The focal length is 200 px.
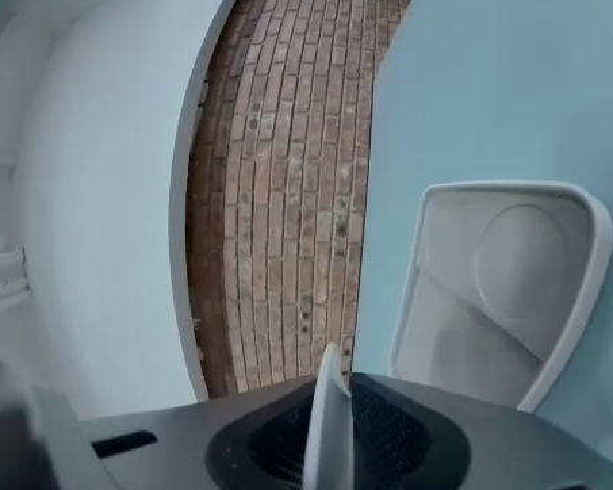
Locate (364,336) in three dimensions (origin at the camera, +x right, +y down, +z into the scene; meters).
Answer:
(0.204, 0.327, 0.663)

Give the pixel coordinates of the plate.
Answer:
(322, 467)

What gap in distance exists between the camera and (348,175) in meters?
0.800

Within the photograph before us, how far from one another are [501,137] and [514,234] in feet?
0.418

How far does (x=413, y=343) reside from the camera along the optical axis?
279 mm

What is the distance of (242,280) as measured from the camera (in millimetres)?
853

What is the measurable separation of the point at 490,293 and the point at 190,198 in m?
1.007

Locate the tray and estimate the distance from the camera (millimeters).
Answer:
(514,288), 108 millimeters

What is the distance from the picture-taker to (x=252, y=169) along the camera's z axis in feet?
2.719

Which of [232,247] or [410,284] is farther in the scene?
[232,247]

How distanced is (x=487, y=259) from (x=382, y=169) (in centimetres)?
53.3

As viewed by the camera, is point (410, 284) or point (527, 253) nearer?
point (527, 253)

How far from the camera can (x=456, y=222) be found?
201mm

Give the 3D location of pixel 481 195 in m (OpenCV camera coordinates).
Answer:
(0.170, -0.057, 0.161)

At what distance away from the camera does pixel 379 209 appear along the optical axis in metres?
0.613

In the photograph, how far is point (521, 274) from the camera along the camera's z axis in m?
0.103

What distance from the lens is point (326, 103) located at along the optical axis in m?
0.794

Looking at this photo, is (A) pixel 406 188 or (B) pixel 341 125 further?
(B) pixel 341 125

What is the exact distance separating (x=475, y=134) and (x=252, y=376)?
1.155 metres
